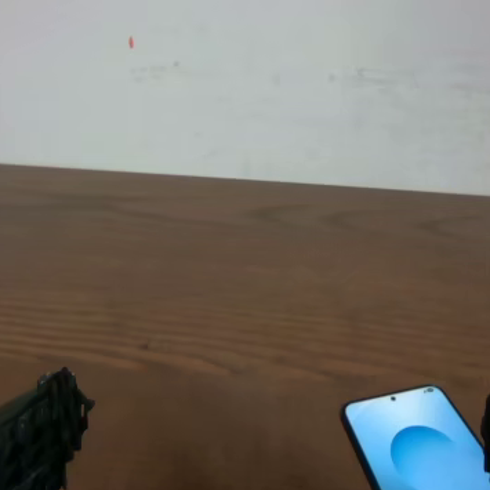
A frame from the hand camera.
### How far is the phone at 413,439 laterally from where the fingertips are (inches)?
3.1 in right.

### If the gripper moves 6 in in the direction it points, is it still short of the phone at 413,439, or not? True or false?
False.

